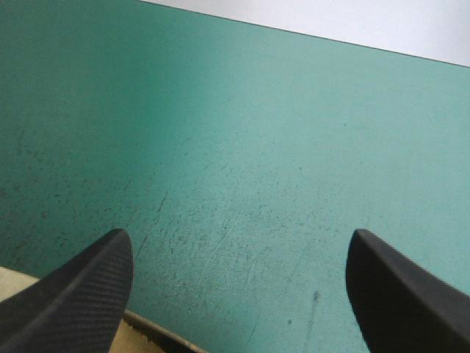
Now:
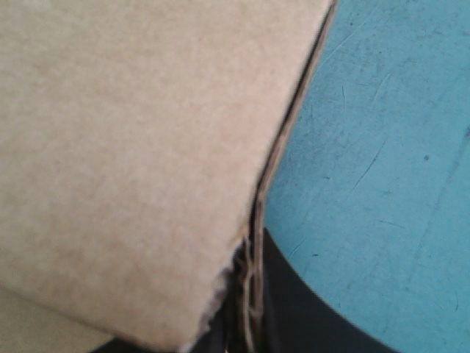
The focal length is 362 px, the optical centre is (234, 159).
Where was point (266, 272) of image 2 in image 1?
on the gripper
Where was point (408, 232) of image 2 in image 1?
out of view
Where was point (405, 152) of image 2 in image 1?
[274, 318]
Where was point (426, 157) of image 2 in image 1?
[289, 321]
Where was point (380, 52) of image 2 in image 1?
[246, 245]
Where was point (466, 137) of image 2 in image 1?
[315, 300]
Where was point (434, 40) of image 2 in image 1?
[281, 231]
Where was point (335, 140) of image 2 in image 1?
[224, 317]
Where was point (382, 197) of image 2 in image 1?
out of view
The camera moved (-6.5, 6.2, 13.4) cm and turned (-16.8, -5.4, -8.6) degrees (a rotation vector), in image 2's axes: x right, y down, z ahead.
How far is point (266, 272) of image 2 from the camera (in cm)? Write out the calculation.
In image 1: it moves with the camera, so can't triangulate
Estimated depth ≈ 9.0 cm
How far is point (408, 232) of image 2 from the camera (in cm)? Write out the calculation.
In image 1: out of view, so can't triangulate
Estimated depth ≈ 26.3 cm
